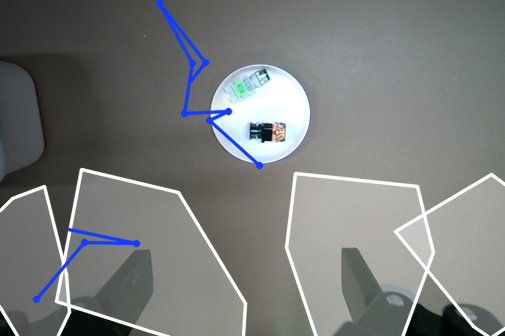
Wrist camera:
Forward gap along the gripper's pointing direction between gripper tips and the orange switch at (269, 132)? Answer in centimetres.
43.7 centimetres

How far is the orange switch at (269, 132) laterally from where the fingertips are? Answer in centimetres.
right 1.8 centimetres

